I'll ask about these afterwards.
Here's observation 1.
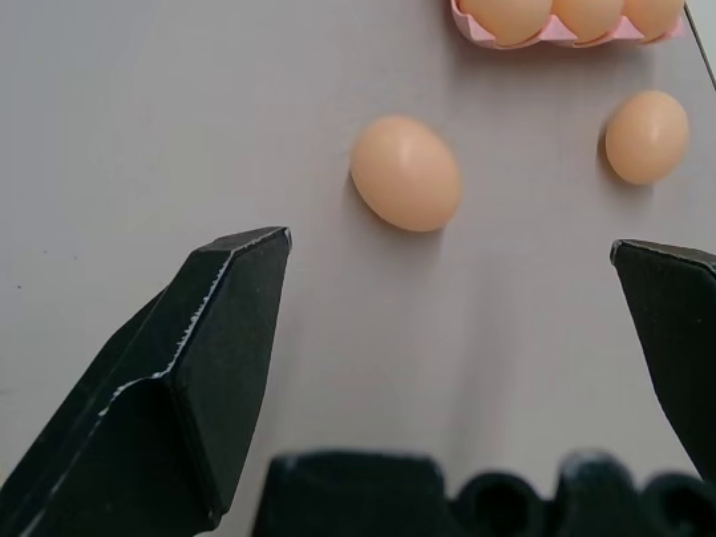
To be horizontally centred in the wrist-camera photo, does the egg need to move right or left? Left
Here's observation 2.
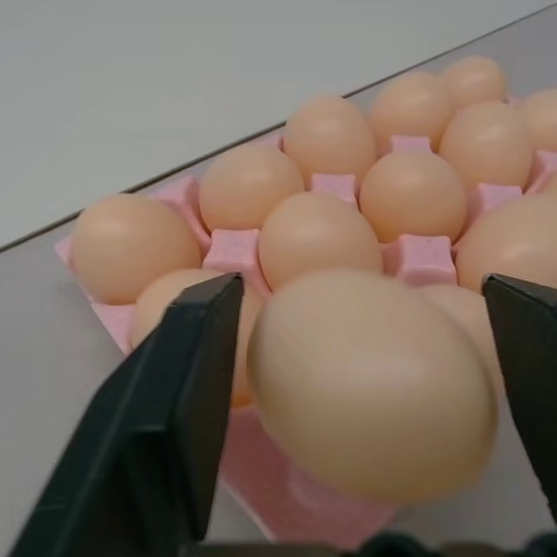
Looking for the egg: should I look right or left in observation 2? Right
